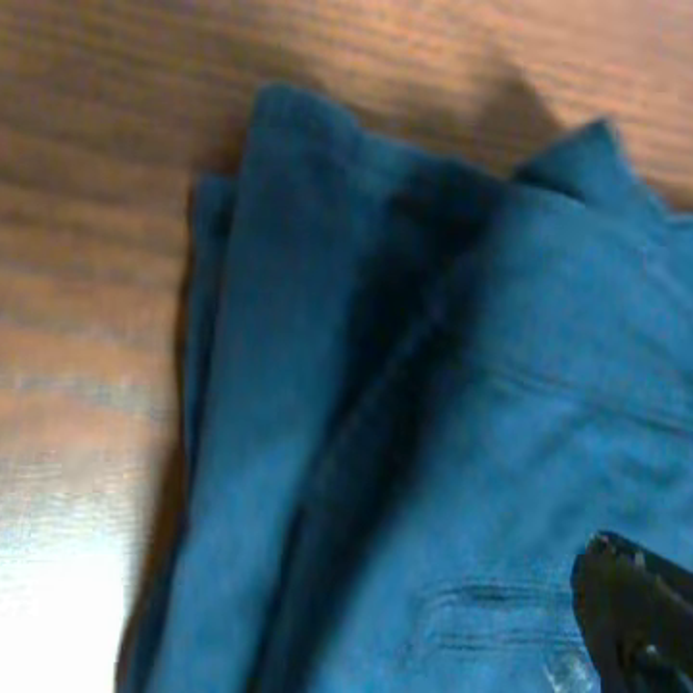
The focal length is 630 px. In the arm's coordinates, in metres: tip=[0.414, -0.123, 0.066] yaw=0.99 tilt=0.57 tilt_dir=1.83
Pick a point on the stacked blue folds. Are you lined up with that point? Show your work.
Stacked blue folds: at (489, 385)
Where the gripper would land: (166, 466)
Error right in the image: about 0.094 m
Error up in the image: about 0.020 m
Image right, in the arm's axes = (cos(yaw), sin(yaw)) = (cos(0.99), sin(0.99)) = (0.549, 0.836)
Image up, in the arm's axes = (-sin(yaw), cos(yaw)) = (-0.836, 0.549)
Move = error right * image right + error up * image up = 0.094 * (0.549, 0.836) + 0.020 * (-0.836, 0.549) = (0.035, 0.090) m
Goal = tip + move = (0.414, -0.123) + (0.035, 0.090) = (0.449, -0.033) m
Distance to move = sqrt(0.035^2 + 0.090^2) = 0.097 m
Lined up (within 0.02 m)? 0.097 >= 0.02, so no
